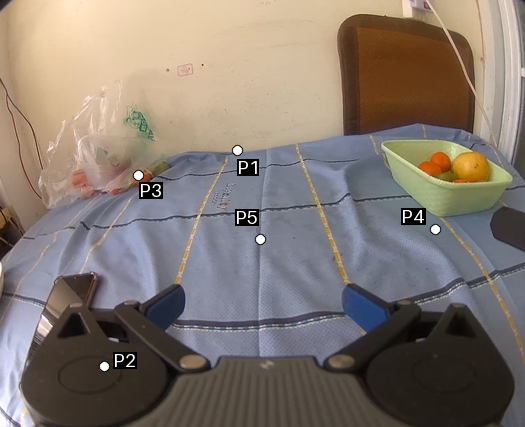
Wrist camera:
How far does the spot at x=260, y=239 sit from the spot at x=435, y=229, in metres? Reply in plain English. Best guess: 0.201 m.
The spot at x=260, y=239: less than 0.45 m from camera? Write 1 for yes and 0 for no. 1
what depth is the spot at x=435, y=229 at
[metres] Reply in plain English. Looks like 0.237 m.
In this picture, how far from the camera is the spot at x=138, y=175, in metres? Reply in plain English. I'd say 0.468 m.
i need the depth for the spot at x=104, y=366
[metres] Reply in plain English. 0.045 m or so.
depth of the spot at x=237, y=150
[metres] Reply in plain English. Around 0.554 m.
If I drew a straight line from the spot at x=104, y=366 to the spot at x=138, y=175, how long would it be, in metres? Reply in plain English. I'd say 0.488 m.
